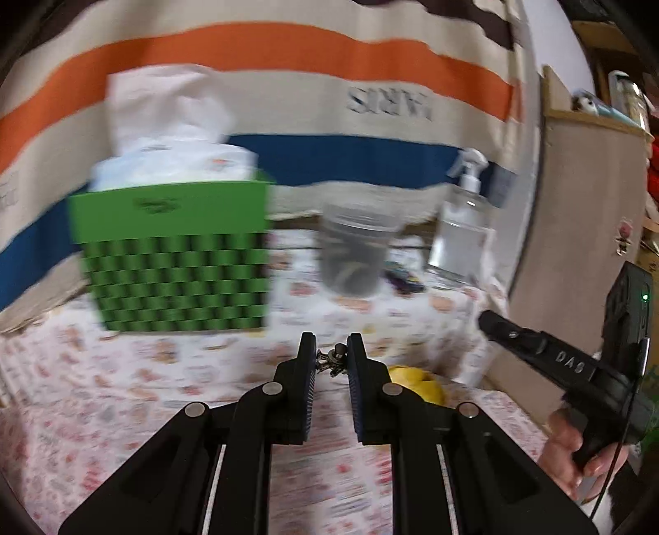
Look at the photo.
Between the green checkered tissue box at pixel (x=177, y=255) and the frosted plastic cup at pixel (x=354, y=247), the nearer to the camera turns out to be the green checkered tissue box.
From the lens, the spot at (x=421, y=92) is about 9.1 inches away.
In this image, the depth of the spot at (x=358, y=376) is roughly 3.3 inches.
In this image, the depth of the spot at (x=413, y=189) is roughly 12.2 inches.
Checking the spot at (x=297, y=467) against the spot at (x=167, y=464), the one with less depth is the spot at (x=167, y=464).
